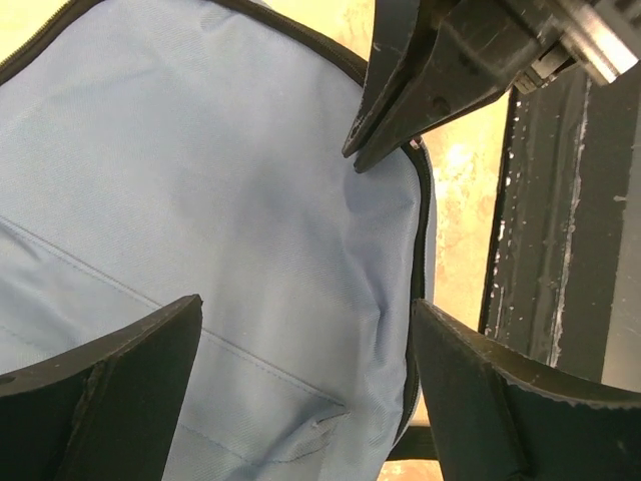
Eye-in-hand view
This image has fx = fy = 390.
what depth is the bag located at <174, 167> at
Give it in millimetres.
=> About 211 millimetres.
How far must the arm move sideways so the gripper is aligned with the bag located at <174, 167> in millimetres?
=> 74 millimetres left.
